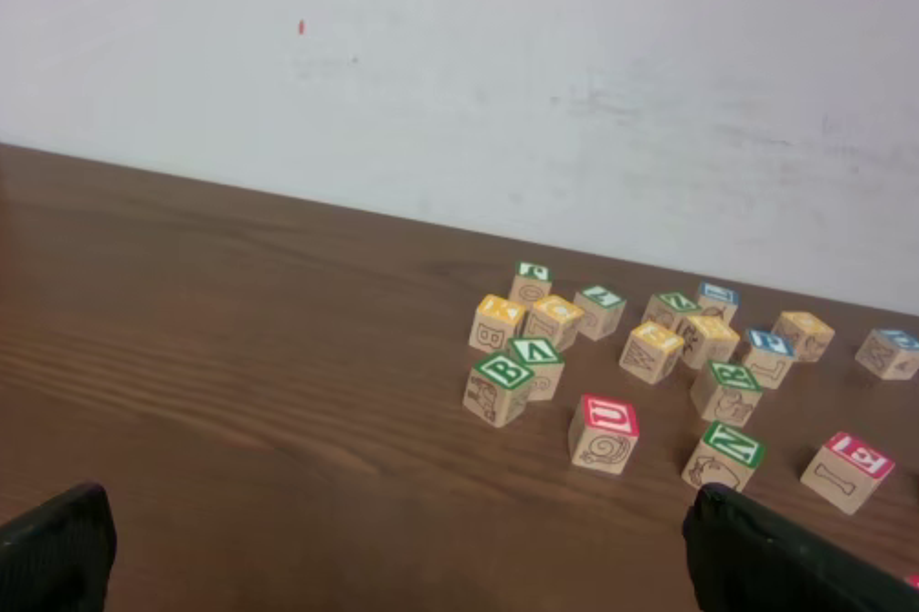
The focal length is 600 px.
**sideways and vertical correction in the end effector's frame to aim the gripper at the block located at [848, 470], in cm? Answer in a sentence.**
The alignment correction needed for the block located at [848, 470] in the end effector's frame is 25.8 centimetres to the right and 15.7 centimetres down.

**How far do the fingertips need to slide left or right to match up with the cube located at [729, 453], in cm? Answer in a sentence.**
To be in line with the cube located at [729, 453], the fingertips should slide 18.5 centimetres to the right.

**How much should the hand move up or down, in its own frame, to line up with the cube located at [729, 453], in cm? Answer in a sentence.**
The TCP, moving up or down in gripper coordinates to center on the cube located at [729, 453], needs to go 14.3 centimetres down.

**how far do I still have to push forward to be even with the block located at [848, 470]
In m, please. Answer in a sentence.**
The forward offset of the block located at [848, 470] from the gripper's fingertips along the approach axis is 0.190 metres.

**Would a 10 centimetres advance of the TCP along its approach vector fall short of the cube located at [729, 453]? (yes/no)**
Yes

